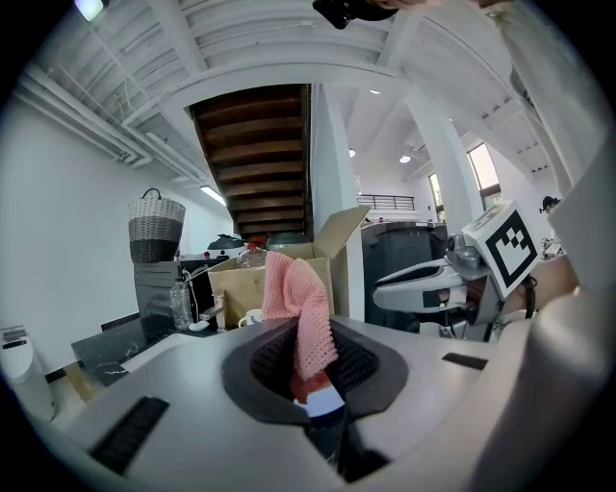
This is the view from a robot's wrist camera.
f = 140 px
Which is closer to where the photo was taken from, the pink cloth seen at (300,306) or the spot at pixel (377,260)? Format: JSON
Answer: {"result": "pink cloth seen at (300,306)"}
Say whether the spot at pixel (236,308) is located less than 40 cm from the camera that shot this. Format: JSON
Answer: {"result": false}
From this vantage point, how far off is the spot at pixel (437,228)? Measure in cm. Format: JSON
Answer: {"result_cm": 103.2}
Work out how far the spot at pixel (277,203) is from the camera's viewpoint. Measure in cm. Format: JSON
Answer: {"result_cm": 222.5}
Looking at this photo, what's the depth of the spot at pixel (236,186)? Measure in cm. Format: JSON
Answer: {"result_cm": 196.2}
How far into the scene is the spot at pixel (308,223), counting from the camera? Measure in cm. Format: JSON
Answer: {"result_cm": 251.5}
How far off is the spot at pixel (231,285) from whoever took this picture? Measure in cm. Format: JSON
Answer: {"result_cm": 55.1}
